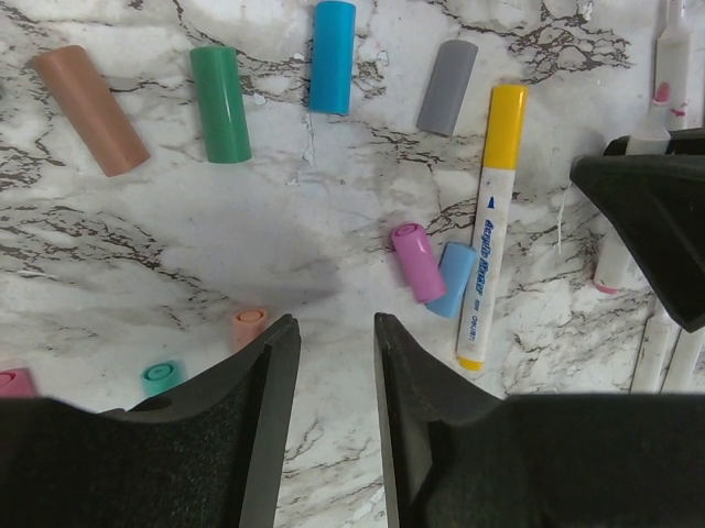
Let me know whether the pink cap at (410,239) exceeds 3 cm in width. no
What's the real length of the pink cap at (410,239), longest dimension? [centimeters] 3.2 cm
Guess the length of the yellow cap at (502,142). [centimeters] 3.0 cm
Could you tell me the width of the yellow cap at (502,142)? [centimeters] 1.3 cm
